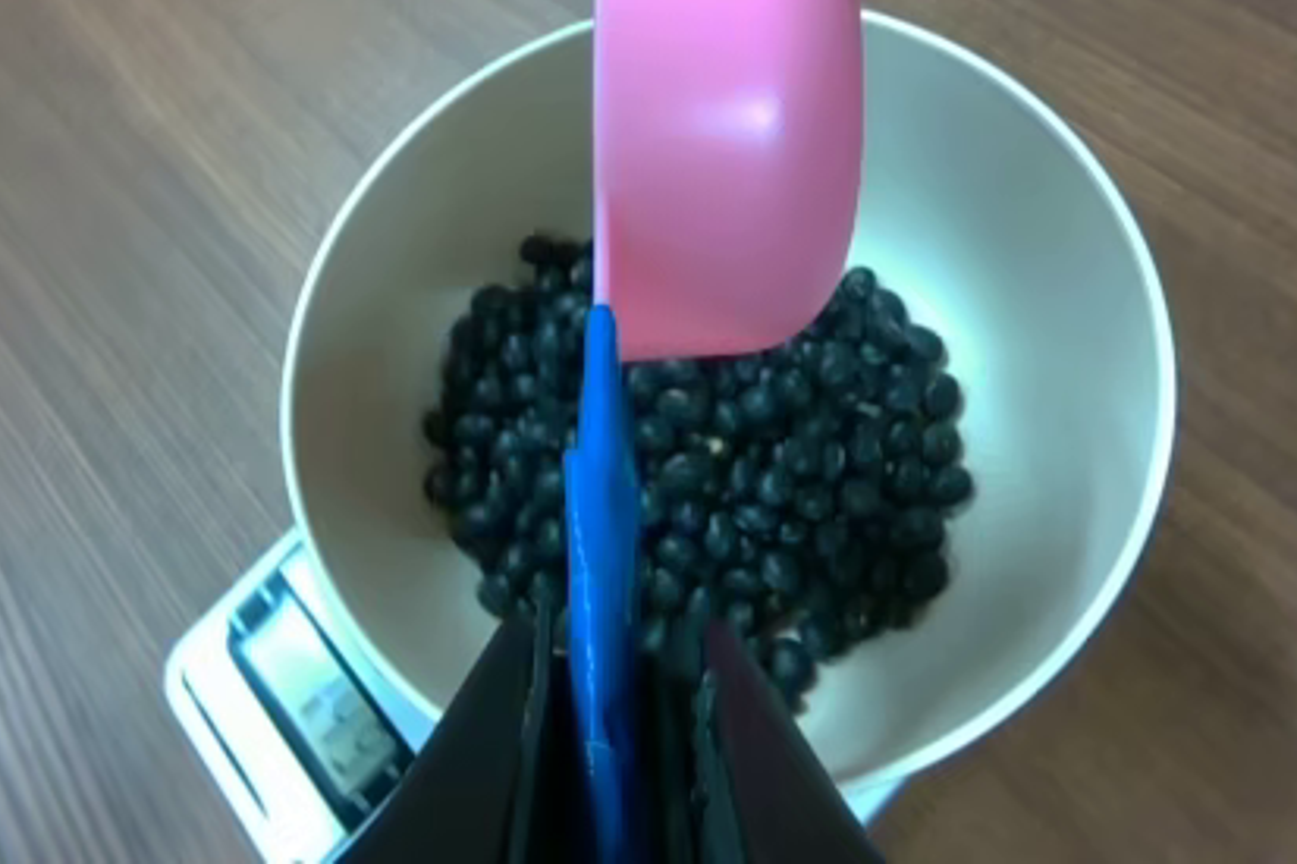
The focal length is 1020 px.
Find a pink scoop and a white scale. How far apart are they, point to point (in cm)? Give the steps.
Pink scoop: at (730, 61), depth ≈ 13.0 cm
White scale: at (303, 727), depth ≈ 25.6 cm
Offset in the image plane ≈ 16.8 cm
Depth offset = 25.6 - 13.0 = 12.6 cm
Straight-line distance = √(offset in the image plane² + depth offset²) = √(16.8² + 12.6²) = 21.0 cm
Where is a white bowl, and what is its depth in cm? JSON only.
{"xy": [1000, 237], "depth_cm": 22.3}
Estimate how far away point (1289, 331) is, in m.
0.28
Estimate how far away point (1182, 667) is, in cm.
24.3
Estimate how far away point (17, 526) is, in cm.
31.8
